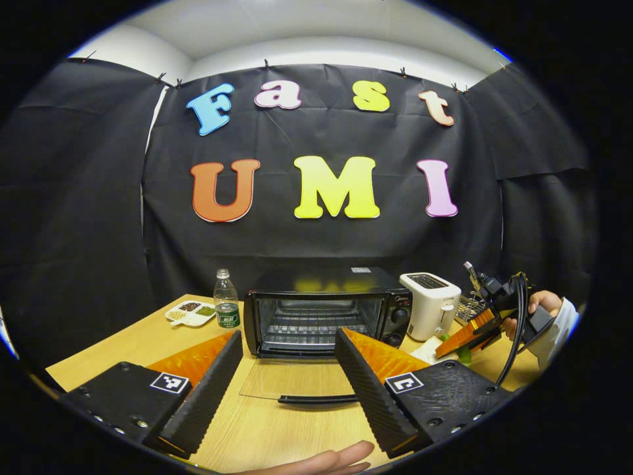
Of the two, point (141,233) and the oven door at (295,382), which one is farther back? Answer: Point (141,233)
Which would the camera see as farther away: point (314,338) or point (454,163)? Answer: Point (454,163)
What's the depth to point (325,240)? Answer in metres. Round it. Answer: 0.85 m
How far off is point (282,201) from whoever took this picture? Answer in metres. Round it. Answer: 0.83 m
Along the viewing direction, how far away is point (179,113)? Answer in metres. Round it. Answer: 0.71 m
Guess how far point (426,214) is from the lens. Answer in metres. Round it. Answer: 0.81 m
